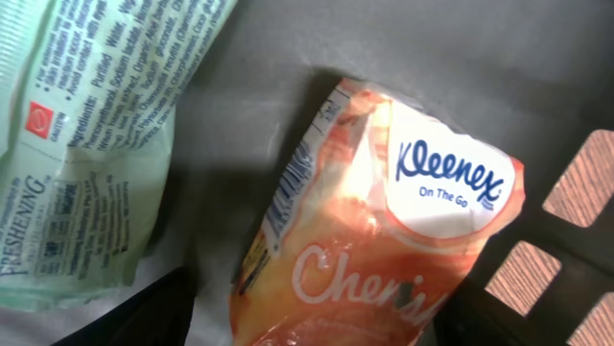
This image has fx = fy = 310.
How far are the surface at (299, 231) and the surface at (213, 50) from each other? 4.9 cm
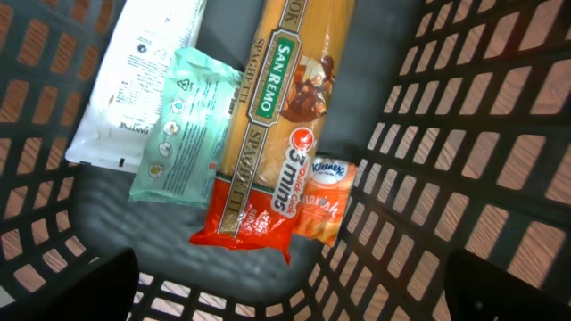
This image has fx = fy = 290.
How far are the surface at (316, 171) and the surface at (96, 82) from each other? 18.8 cm
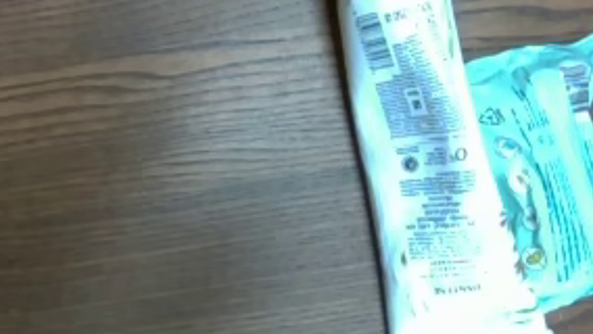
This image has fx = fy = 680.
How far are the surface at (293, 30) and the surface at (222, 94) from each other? 4.8 cm
